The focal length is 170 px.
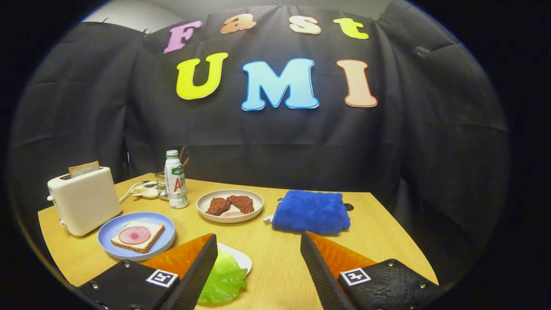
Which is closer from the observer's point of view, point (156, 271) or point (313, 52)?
point (156, 271)

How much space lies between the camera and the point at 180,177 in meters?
0.453

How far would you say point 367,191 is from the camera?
73.3 cm

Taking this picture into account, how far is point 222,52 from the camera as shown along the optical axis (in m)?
0.760

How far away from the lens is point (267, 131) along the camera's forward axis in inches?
29.85

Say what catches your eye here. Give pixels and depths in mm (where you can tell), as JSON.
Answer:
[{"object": "leafy greens", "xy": [224, 282], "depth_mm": 167}, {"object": "small white tray", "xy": [241, 259], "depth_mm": 235}, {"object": "cream toaster", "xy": [84, 200]}, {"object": "small white bottle", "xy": [176, 179], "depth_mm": 439}, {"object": "blue fluffy cloth", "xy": [311, 212], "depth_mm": 359}, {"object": "white plate", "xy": [253, 199], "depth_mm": 520}]

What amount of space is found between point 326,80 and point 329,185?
21.81 inches

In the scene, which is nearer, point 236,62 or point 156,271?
point 156,271

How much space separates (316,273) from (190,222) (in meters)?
0.398

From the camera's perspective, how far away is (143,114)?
2.758ft

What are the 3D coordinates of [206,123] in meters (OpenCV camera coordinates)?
(-0.335, -0.181, 0.791)

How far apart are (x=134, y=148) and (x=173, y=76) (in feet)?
1.997

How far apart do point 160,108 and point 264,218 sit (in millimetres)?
921

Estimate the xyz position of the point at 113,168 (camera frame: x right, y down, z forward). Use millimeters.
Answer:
(-1133, 80, 806)

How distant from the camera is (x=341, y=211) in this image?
0.347 m

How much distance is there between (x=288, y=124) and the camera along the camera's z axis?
74.4 centimetres

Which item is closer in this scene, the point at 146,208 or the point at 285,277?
the point at 285,277

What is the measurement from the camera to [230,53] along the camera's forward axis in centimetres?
75.8
